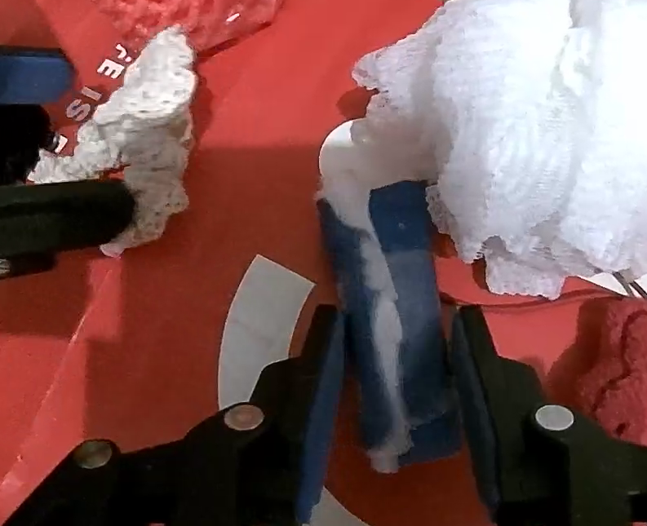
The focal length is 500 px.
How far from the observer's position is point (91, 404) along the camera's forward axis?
0.14 meters

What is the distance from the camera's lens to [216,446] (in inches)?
2.88

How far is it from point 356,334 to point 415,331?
0.047 feet

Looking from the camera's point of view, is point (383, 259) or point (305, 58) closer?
point (383, 259)

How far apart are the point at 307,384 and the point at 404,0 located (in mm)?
150

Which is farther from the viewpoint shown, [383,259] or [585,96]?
[383,259]

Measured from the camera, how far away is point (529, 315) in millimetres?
133

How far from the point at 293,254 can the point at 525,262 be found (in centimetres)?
6.5

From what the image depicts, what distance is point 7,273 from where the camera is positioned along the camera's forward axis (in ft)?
0.30

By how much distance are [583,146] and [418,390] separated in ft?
0.22

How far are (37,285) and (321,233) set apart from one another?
10.1 cm

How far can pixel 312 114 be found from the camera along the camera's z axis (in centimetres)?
16.1

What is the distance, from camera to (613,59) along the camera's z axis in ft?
0.27

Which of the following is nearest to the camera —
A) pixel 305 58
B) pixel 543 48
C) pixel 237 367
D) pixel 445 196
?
pixel 543 48

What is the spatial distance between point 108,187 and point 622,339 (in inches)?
5.10

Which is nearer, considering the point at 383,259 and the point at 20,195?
the point at 20,195

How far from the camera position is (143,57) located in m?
0.12

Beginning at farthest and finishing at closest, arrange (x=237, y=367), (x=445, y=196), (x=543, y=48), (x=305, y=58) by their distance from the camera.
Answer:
(x=305, y=58) > (x=237, y=367) > (x=445, y=196) > (x=543, y=48)

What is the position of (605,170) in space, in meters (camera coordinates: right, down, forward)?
(0.057, -0.018, 0.089)

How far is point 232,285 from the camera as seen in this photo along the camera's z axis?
14.6cm

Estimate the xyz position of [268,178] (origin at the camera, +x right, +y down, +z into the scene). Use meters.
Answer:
(-0.017, -0.026, 0.155)

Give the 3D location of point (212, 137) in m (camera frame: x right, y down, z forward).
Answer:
(-0.038, -0.041, 0.163)

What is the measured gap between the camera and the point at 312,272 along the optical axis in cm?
14.4
